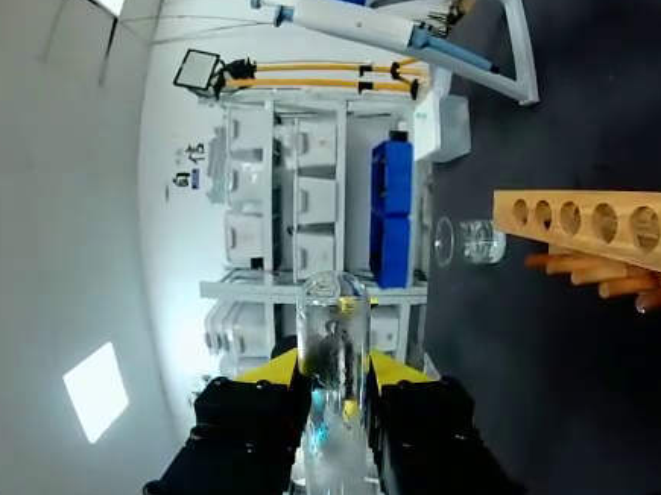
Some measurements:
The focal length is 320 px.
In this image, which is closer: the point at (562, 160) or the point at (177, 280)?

The point at (562, 160)

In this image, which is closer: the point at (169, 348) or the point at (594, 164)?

The point at (594, 164)

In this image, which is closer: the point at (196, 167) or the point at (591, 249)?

The point at (591, 249)

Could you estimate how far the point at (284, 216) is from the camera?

2.23 m

